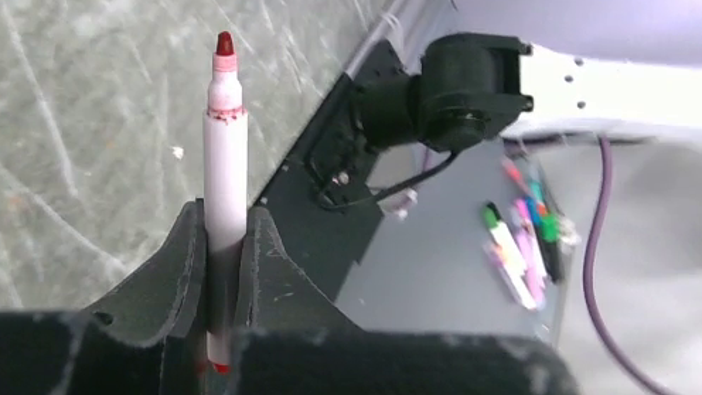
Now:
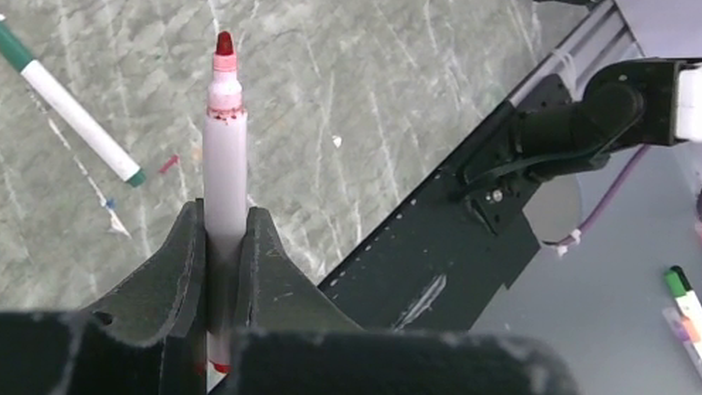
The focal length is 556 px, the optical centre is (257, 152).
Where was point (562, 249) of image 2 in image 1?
[403, 213]
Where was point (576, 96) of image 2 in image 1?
[405, 60]
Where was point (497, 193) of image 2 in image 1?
[343, 175]
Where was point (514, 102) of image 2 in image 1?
[351, 75]
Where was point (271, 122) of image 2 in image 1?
[101, 146]
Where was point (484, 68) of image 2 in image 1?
[320, 43]
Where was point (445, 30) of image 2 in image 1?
[279, 6]
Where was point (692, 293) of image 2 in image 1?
[502, 223]
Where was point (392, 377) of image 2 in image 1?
on the gripper
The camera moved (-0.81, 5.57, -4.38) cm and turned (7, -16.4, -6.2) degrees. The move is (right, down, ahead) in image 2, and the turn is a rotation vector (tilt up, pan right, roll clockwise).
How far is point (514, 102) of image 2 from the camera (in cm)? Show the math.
Same point in image 1: (351, 75)
Lens distortion: small
Corrected for the turn = (351, 75) rotated by (-7, 16.4, 6.2) degrees = (531, 160)
Shift in y = 160 − 102 = 58 px
Pixels from centre = 160 − 152 = 8 px
Depth = (focal length × move down − pixels from centre × move ahead) ÷ shift = (556 × 5.57 − 8 × (-4.38)) ÷ 58 = (3096.92 − (-35.04)) ÷ 58 = 3131.96 ÷ 58 = 54.0 cm
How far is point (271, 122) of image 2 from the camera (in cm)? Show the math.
Same point in image 1: (101, 146)
Lens distortion: small
Corrected for the turn = (101, 146) rotated by (-7, 16.4, 6.2) degrees = (261, 206)
Shift in y = 206 − 122 = 84 px
Pixels from centre = 206 − 152 = 54 px
Depth = (focal length × move down − pixels from centre × move ahead) ÷ shift = (556 × 5.57 − 54 × (-4.38)) ÷ 84 = (3096.92 − (-236.52)) ÷ 84 = 3333.44 ÷ 84 = 39.7 cm
